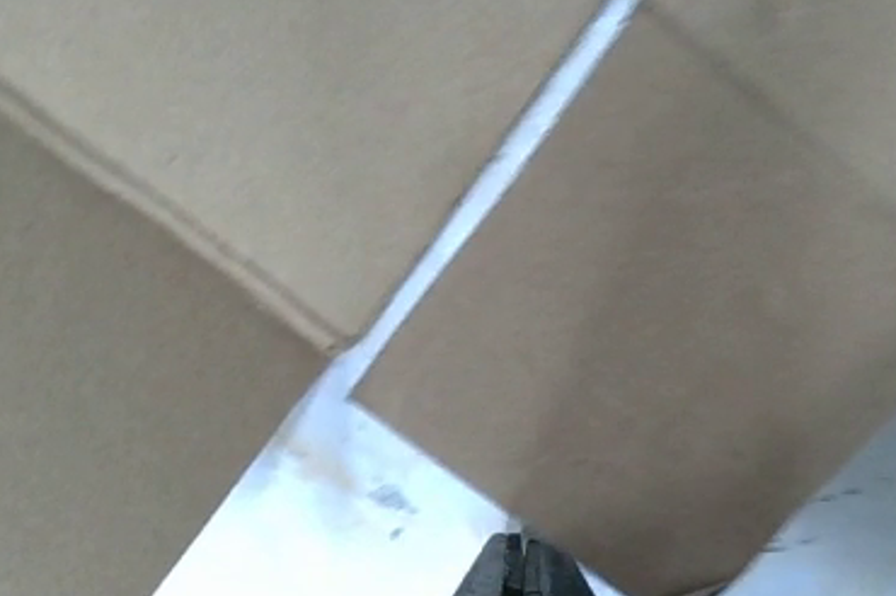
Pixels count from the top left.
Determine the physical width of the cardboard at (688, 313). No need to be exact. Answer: ~57 mm
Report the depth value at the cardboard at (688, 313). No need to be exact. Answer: ~122 mm
